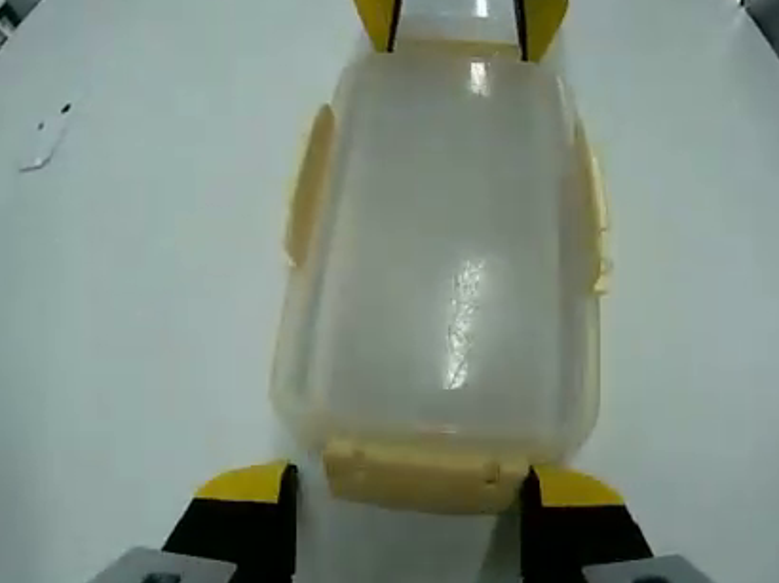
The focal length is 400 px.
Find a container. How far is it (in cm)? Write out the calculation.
Position in the image: (437, 352)
Endpoints: (292, 267), (602, 286)
Apparent size = sqrt((602 - 292)**2 + (286 - 267)**2) = 311 px
Actual size ~ 11.4 cm
Distance = focal length * actual size / apparent size = 400 * 11.4 / 311 = 14.7 cm
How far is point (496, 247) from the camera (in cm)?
14.5
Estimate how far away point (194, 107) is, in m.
0.184
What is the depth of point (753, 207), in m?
0.144
